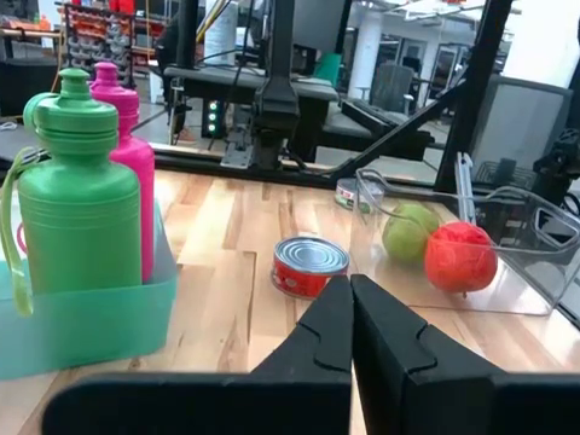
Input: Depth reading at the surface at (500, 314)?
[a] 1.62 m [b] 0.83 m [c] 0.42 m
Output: c
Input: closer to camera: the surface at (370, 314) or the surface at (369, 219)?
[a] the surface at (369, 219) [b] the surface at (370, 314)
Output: b
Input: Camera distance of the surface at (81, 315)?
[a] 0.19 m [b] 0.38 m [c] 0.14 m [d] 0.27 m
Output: d
